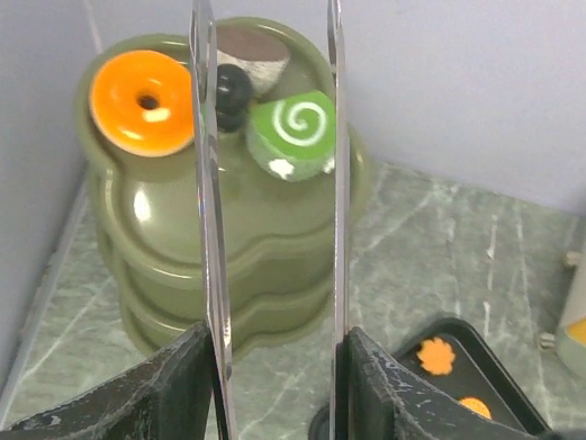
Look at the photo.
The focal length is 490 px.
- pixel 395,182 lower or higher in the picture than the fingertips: higher
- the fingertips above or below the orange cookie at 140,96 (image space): below
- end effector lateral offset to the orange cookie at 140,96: 96mm left
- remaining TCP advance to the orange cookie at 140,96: 196mm
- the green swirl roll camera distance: 308mm
